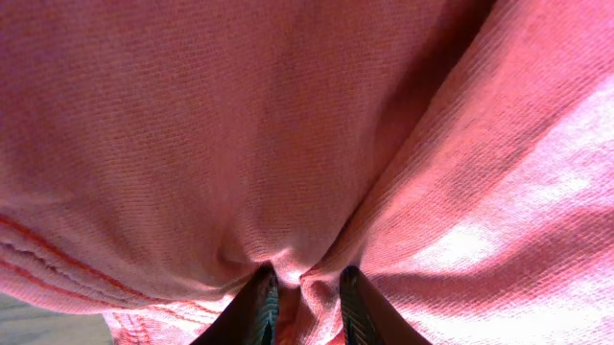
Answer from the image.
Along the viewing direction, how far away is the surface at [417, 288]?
0.110 m
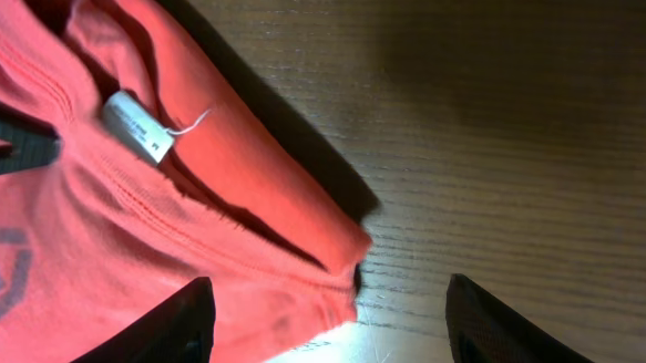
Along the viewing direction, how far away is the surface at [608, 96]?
0.138 m
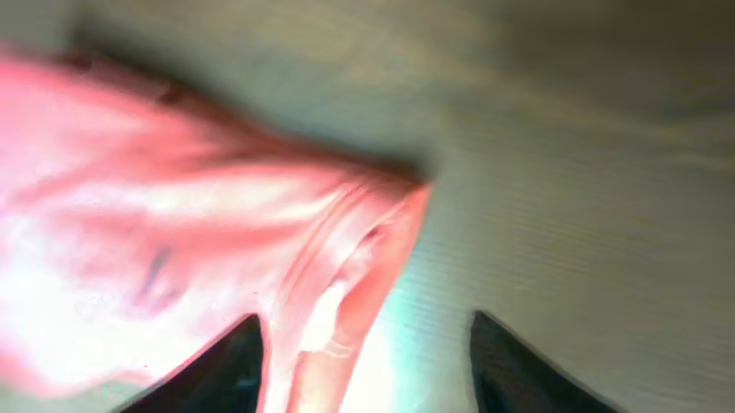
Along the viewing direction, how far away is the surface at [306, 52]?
0.206 m
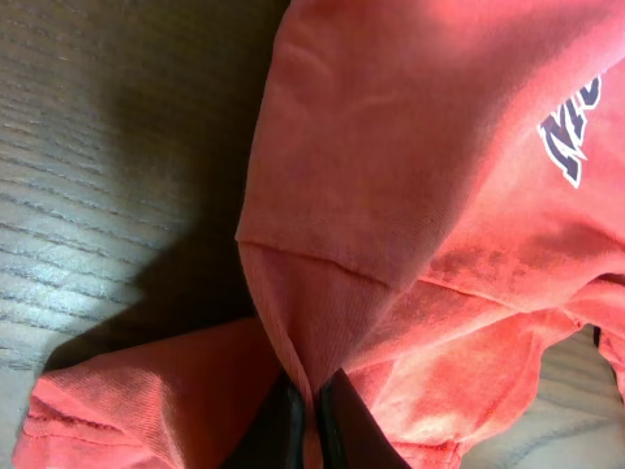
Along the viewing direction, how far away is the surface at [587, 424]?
0.253 m
